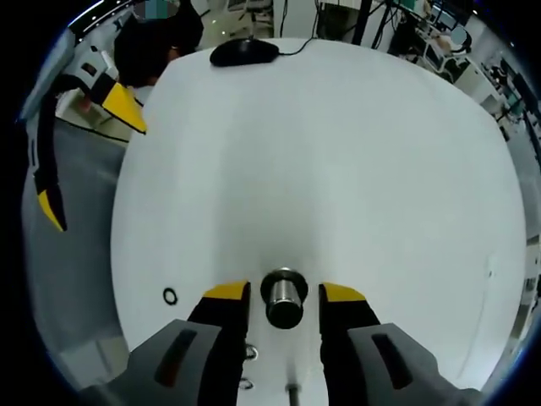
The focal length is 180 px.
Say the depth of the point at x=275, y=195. 158 mm
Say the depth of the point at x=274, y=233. 151 mm
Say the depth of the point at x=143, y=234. 154 mm
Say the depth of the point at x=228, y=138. 175 mm
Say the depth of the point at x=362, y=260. 142 mm
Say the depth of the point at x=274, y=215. 154 mm
